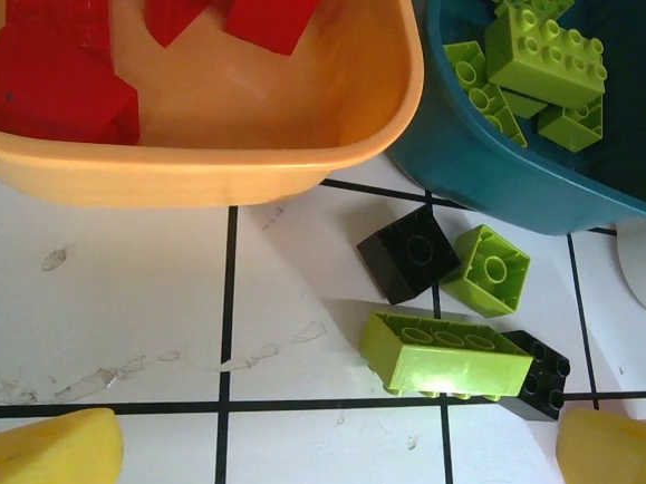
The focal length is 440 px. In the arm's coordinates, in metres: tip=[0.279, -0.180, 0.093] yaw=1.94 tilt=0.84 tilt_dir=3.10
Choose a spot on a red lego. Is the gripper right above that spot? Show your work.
Red lego: at (272, 25)
Going straight down, the gripper lands at: (245, 418)
Offset right in the picture: about -0.004 m
Offset up in the picture: about 0.164 m
Picture right, in the arm's axes = (cos(yaw), sin(yaw)) = (cos(1.94), sin(1.94)) = (-0.361, 0.933)
Picture up, in the arm's axes = (-sin(yaw), cos(yaw)) = (-0.933, -0.361)
Move = offset right * picture right + offset up * picture up = -0.004 * (-0.361, 0.933) + 0.164 * (-0.933, -0.361) = (-0.152, -0.063) m
Goal = tip + move = (0.279, -0.180) + (-0.152, -0.063) = (0.127, -0.243) m
Length of the move = sqrt((-0.152)^2 + (-0.063)^2) = 0.165 m
Lined up (within 0.02 m)? 0.165 >= 0.02, so no
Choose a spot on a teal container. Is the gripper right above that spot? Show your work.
Teal container: at (546, 189)
Going straight down, the gripper lands at: (245, 418)
Offset right in the picture: about 0.109 m
Offset up in the picture: about 0.092 m
Picture right, in the arm's axes = (cos(yaw), sin(yaw)) = (cos(1.94), sin(1.94)) = (-0.361, 0.933)
Picture up, in the arm's axes = (-sin(yaw), cos(yaw)) = (-0.933, -0.361)
Move = offset right * picture right + offset up * picture up = 0.109 * (-0.361, 0.933) + 0.092 * (-0.933, -0.361) = (-0.125, 0.068) m
Goal = tip + move = (0.279, -0.180) + (-0.125, 0.068) = (0.154, -0.112) m
Length of the move = sqrt((-0.125)^2 + 0.068^2) = 0.142 m
Lined up (within 0.02 m)? 0.142 >= 0.02, so no
